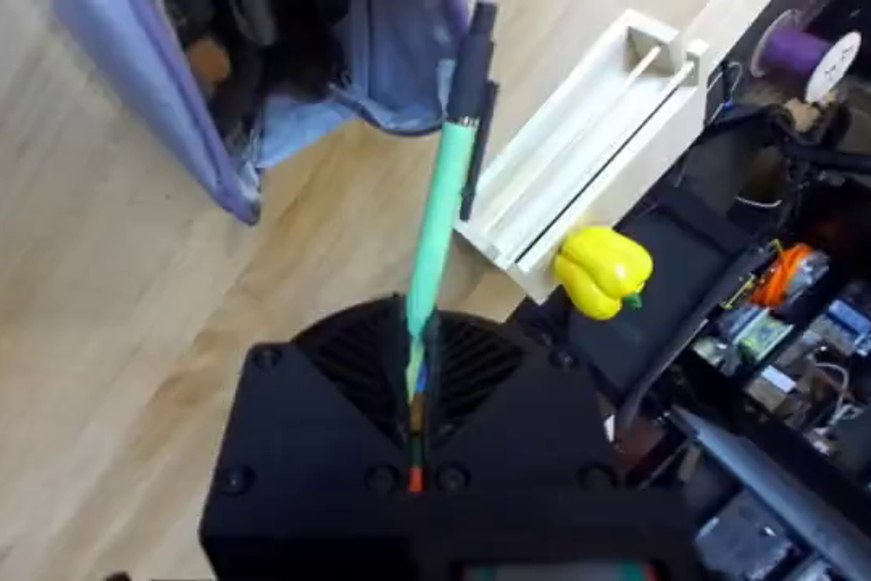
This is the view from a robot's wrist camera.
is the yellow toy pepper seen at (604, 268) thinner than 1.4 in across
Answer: no
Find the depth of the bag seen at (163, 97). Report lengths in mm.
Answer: around 158 mm
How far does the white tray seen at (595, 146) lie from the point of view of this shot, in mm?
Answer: around 406 mm
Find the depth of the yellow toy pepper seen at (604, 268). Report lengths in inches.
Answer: around 15.1 in
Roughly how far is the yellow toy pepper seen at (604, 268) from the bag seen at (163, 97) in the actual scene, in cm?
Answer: around 30.0 cm
